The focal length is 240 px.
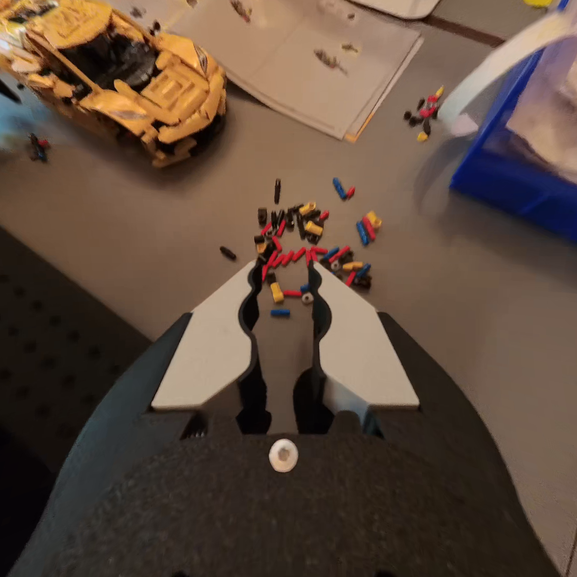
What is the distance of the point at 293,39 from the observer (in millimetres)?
301

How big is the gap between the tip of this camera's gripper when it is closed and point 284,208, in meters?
0.105

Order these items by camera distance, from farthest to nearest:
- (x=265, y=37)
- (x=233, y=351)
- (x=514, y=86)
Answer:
(x=265, y=37) > (x=514, y=86) > (x=233, y=351)

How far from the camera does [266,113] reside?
0.274 metres

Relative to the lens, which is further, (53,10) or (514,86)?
(53,10)

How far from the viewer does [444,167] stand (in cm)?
24.7

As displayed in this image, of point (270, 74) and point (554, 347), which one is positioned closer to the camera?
point (554, 347)

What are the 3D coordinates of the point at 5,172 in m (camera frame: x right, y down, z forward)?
(-0.298, -0.122, 0.255)

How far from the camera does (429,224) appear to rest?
228 millimetres

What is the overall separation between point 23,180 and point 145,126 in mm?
154

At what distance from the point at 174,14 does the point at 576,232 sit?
0.486m

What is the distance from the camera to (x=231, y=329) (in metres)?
0.086

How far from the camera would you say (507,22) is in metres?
0.310

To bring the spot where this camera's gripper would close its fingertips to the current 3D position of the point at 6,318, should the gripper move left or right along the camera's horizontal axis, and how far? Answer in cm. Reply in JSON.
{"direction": "left", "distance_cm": 21.8}

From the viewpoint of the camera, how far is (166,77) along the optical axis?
0.233m

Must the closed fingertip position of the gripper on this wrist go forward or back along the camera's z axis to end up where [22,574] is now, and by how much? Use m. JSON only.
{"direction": "back", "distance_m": 0.113}

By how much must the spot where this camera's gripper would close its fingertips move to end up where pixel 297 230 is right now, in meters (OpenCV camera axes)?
(0.009, -0.040, 0.077)

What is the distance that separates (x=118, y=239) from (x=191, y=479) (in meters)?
0.247

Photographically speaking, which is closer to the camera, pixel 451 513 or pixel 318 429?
pixel 451 513

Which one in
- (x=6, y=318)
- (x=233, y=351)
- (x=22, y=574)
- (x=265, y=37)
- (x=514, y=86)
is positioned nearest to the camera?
(x=22, y=574)

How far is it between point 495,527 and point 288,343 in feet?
0.524

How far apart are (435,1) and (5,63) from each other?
19.97 inches

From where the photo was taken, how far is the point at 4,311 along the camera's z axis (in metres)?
0.189

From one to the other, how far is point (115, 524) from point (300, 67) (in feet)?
1.301

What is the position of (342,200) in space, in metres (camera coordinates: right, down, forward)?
(0.053, -0.086, 0.238)

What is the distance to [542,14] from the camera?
31.4 centimetres

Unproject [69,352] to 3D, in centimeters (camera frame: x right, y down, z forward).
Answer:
(-16.2, 4.8, 17.9)
